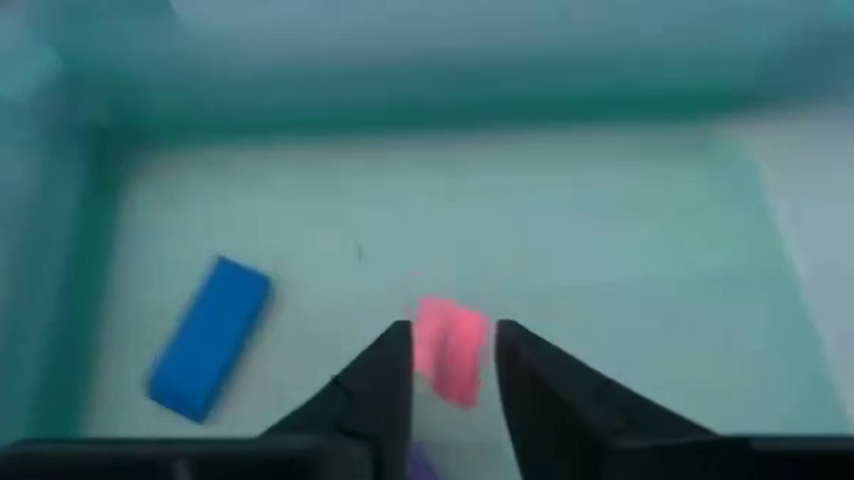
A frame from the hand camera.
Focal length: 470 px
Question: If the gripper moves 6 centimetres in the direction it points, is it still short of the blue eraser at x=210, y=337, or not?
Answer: nope

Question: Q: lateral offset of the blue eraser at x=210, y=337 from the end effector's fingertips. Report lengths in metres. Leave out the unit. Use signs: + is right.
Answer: -0.076

